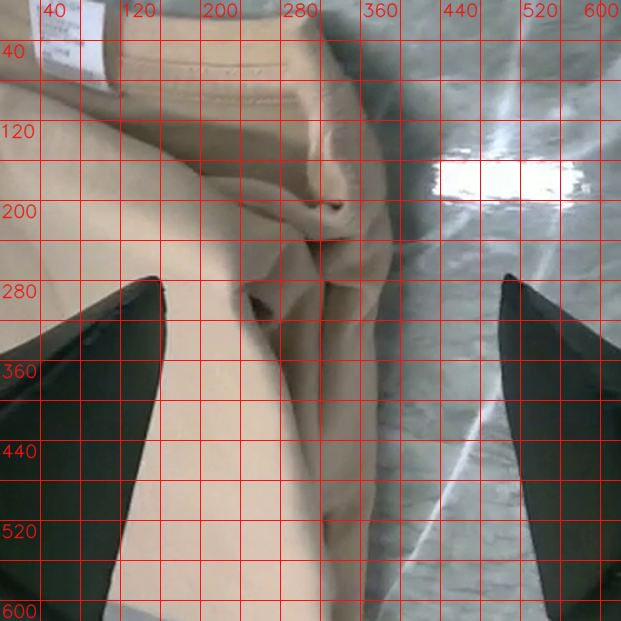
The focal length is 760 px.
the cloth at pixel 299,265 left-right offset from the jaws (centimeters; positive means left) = 0.9
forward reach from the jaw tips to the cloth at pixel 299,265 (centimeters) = 2.9
